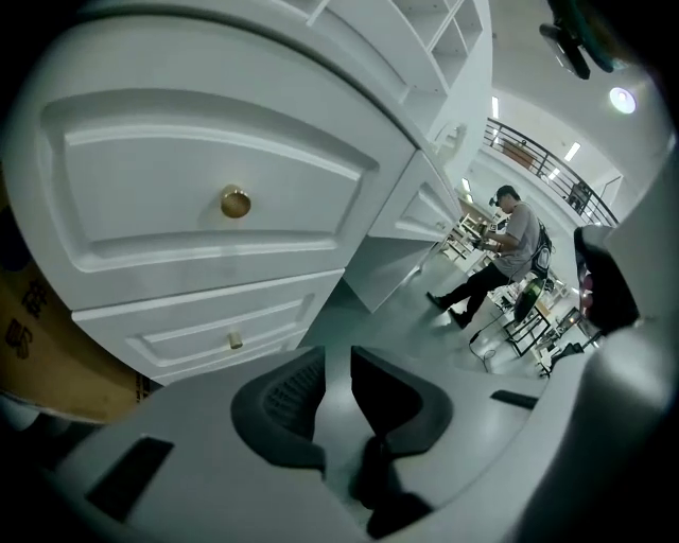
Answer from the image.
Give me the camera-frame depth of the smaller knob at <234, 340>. 21.2 centimetres
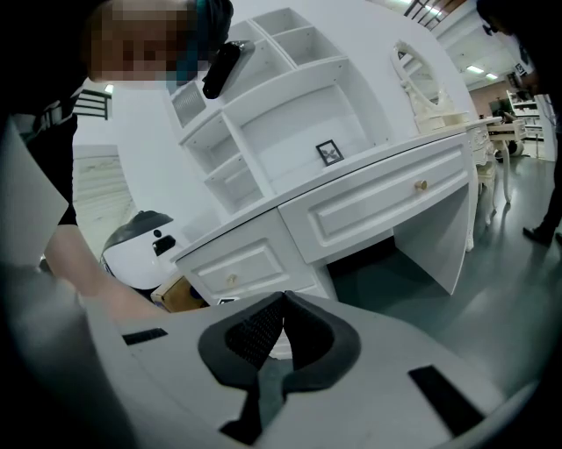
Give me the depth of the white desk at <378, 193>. 23.8 centimetres
